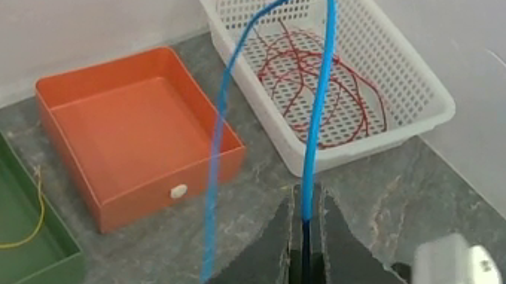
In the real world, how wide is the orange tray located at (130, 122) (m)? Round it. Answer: 0.19
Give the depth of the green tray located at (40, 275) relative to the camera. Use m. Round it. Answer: 0.54
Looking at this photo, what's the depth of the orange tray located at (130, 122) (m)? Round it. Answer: 0.76
